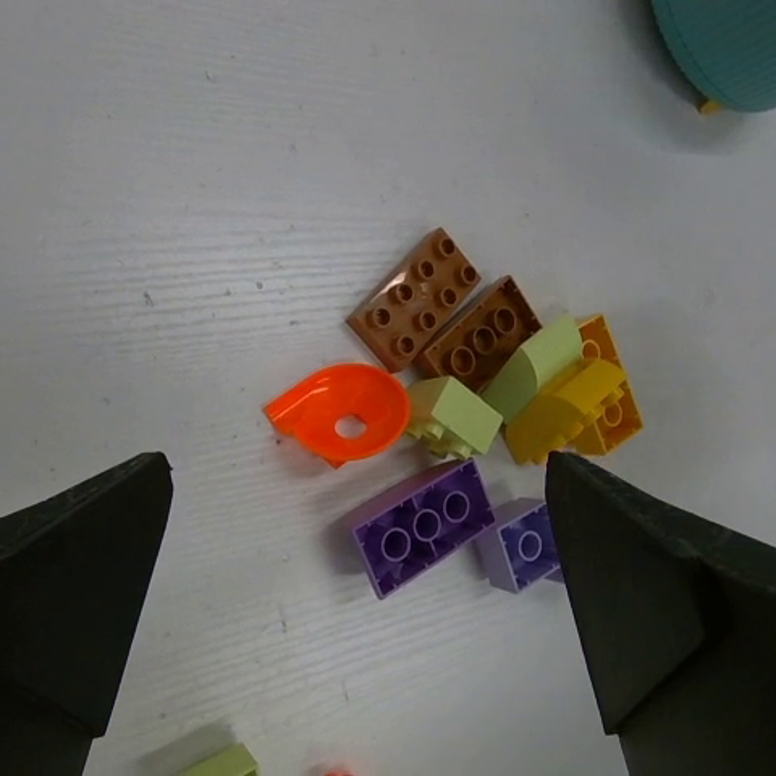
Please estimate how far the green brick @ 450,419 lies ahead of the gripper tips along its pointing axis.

7.2 cm

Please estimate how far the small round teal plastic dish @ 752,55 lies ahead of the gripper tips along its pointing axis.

27.5 cm

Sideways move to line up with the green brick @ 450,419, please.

Right 3.5 cm

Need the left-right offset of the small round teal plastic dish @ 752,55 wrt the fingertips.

Right 21.0 cm

